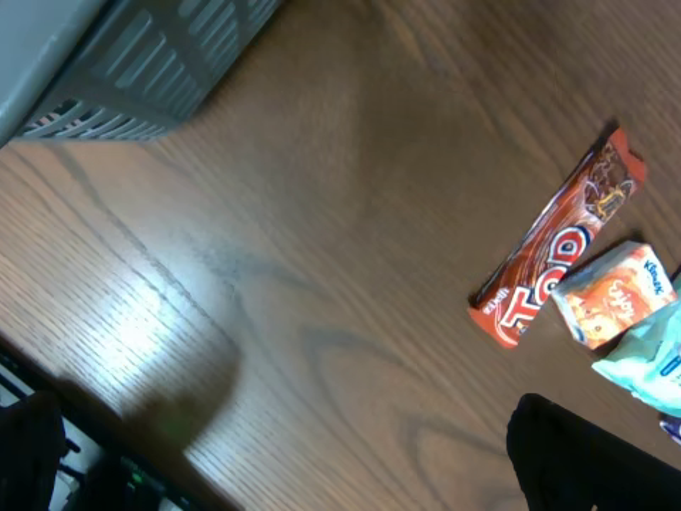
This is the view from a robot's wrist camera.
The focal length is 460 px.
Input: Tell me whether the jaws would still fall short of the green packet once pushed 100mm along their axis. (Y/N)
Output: Y
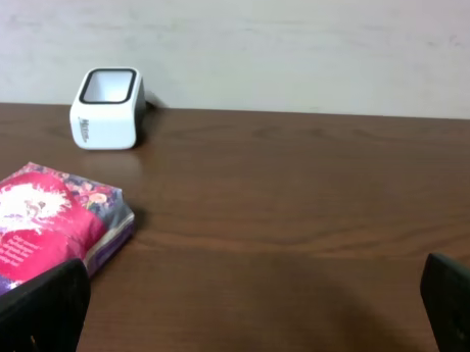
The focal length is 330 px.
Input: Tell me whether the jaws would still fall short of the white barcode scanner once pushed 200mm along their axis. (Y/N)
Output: Y
